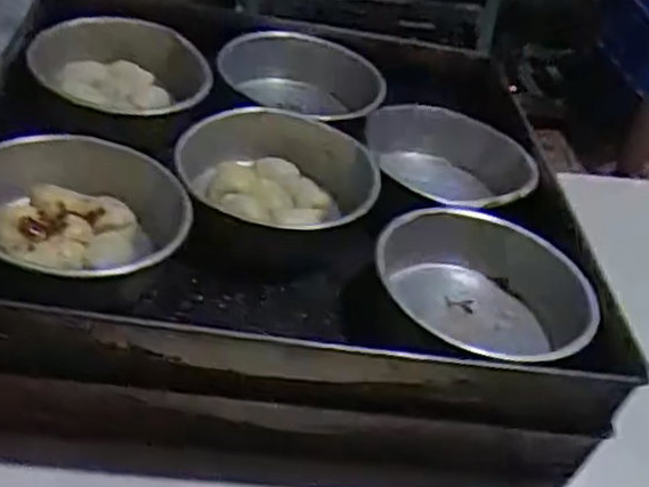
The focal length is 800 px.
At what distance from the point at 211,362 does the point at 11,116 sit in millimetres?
390

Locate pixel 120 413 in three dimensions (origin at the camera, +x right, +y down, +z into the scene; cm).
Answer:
(-12.9, 10.8, 50.3)

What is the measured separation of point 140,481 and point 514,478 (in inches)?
9.86

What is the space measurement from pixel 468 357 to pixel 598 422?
104 mm

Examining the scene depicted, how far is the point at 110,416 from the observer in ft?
1.65

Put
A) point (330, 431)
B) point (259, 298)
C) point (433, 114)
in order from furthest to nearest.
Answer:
point (433, 114) > point (259, 298) > point (330, 431)

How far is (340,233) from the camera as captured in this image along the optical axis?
58.6cm

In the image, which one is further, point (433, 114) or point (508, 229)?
point (433, 114)

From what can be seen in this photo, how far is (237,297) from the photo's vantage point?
0.58 metres

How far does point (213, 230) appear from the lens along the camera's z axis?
0.58 metres

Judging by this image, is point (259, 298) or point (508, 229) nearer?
point (259, 298)

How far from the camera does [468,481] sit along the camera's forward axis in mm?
554

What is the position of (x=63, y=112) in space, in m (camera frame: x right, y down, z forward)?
(-0.227, -0.114, 0.686)

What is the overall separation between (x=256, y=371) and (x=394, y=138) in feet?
1.34

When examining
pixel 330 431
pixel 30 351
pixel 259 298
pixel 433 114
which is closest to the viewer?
pixel 30 351

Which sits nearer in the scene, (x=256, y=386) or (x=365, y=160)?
(x=256, y=386)

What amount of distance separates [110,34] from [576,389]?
1.905ft

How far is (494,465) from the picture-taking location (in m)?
0.55

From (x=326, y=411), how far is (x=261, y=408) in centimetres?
4.2

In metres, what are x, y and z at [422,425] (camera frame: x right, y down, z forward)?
(0.064, 0.119, 0.527)

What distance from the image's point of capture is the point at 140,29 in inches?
30.65

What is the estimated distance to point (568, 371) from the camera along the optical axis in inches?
20.26

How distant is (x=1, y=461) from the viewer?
501 mm
